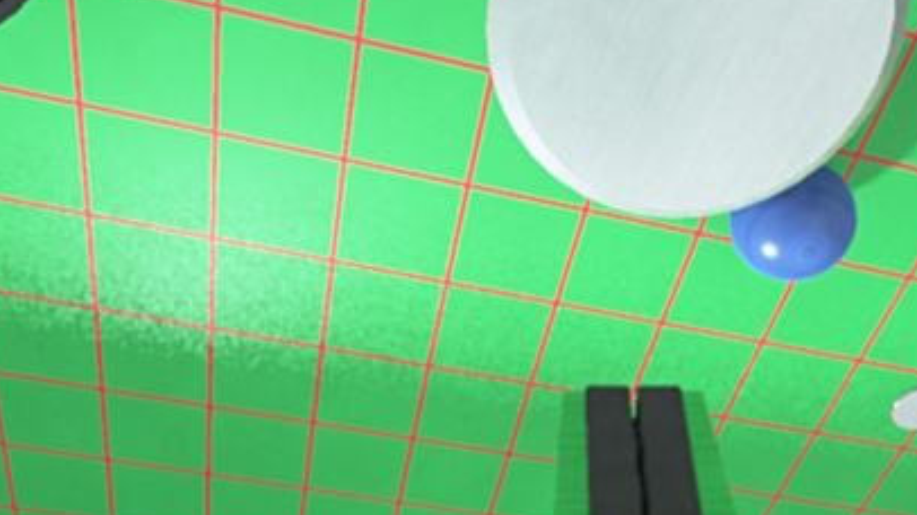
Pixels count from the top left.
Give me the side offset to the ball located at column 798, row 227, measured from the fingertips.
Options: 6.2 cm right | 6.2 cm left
6.2 cm right
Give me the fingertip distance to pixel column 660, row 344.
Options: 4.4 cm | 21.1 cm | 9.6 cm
21.1 cm
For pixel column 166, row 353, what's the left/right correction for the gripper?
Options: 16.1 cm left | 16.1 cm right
16.1 cm left
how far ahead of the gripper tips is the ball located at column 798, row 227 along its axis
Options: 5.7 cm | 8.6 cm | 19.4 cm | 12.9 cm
12.9 cm
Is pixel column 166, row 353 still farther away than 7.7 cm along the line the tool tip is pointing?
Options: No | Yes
Yes
